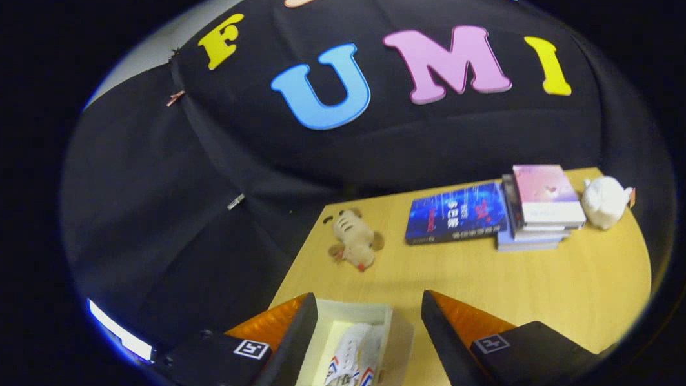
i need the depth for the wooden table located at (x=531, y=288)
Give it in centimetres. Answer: 25.3
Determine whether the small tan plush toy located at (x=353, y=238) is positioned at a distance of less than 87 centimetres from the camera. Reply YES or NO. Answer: YES
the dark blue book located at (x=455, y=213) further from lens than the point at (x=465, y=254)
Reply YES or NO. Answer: YES
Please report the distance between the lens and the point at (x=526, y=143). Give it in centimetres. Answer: 50.5
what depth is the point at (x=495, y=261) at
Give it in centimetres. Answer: 36.2
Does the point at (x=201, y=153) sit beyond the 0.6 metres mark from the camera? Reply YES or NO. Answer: YES
